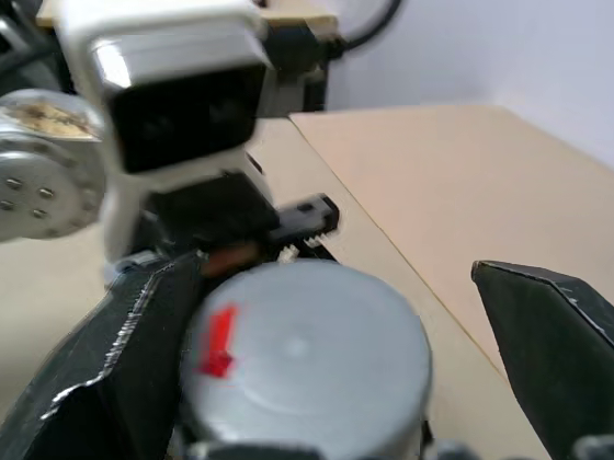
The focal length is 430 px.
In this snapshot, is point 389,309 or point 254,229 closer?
point 389,309

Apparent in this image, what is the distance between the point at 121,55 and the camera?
97 mm

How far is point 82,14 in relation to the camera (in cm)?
9.6

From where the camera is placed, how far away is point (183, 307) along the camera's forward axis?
0.286 ft

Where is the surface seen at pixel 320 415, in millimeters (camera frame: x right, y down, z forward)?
(2, 32, 74)

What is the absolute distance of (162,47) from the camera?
10.0 cm

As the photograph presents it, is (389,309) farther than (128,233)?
No

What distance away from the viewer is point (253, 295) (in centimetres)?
9.5

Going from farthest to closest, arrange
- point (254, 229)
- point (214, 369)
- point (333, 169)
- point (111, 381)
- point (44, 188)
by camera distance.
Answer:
point (333, 169)
point (44, 188)
point (254, 229)
point (214, 369)
point (111, 381)

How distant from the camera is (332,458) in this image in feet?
0.226

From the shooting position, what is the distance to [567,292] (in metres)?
0.073

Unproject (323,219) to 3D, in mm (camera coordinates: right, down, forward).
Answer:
(6, -4, 148)

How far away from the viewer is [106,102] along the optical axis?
98mm

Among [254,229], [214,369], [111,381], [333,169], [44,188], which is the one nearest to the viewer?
[111,381]

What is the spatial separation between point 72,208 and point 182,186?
83 mm

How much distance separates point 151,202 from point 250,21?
0.062m

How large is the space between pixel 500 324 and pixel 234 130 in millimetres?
87

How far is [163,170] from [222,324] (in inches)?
2.32

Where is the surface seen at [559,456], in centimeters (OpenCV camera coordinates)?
(4.2, 3.8, 7.2)

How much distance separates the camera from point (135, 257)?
0.134 meters

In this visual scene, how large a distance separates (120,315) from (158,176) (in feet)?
0.231

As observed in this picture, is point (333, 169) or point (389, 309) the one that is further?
point (333, 169)
